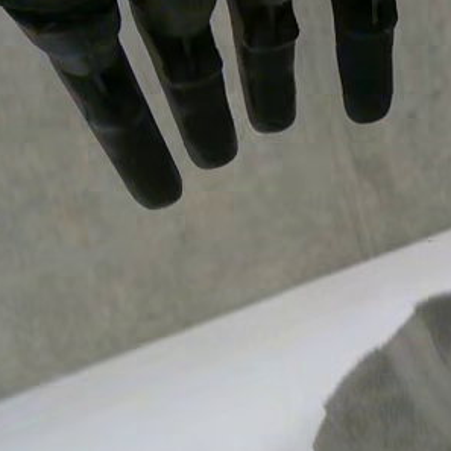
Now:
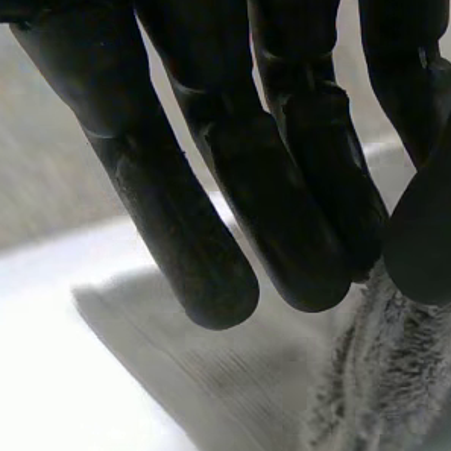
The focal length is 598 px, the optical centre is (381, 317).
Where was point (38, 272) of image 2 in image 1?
[107, 390]
